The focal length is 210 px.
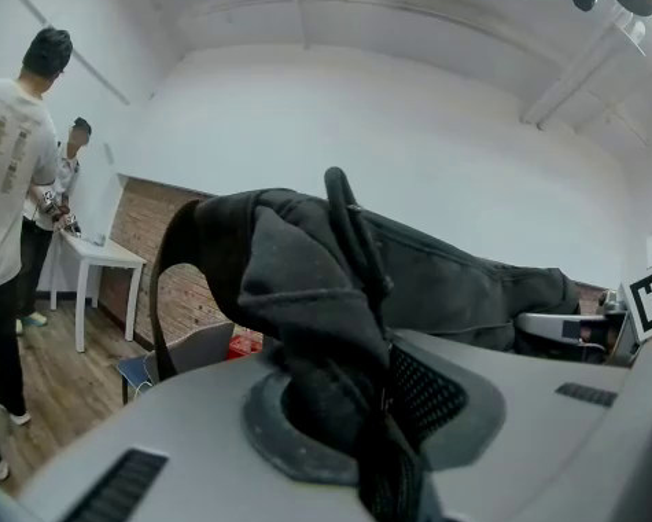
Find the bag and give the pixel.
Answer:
(334,294)

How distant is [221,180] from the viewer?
1.32 meters

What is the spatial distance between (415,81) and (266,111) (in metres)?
1.18

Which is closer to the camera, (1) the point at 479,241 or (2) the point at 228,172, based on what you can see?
(1) the point at 479,241

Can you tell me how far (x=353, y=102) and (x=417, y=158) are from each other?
637 millimetres

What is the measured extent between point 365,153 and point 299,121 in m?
0.54

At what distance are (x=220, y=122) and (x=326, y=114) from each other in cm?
84.6

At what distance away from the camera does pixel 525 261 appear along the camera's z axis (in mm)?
1019

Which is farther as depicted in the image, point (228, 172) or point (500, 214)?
point (228, 172)

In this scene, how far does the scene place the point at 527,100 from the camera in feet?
3.21

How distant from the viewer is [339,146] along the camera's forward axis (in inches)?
47.96

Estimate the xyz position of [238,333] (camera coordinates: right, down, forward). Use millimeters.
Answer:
(-609, 501, 1405)

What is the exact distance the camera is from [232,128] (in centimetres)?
133.7

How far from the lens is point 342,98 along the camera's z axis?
4.027 feet

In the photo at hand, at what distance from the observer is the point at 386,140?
1.18 meters

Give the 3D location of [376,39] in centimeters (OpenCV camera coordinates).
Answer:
(33.5, -179.7, 108.5)

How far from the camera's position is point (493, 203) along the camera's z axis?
3.483 feet
